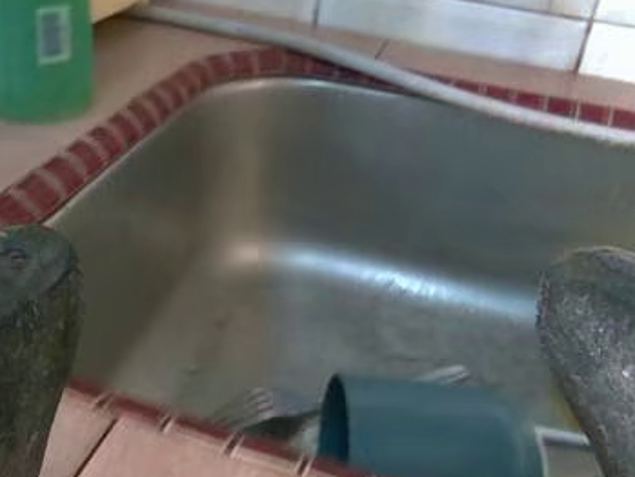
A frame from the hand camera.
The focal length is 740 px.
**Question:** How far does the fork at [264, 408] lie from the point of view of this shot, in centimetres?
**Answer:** 42.7 cm

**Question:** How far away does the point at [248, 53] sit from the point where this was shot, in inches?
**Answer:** 18.9 in

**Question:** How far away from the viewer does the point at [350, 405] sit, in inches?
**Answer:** 13.3 in

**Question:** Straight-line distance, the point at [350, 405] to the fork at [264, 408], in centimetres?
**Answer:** 10.3 cm

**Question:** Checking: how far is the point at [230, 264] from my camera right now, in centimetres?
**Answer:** 49.7 cm

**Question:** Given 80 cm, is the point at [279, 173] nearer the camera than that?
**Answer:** yes

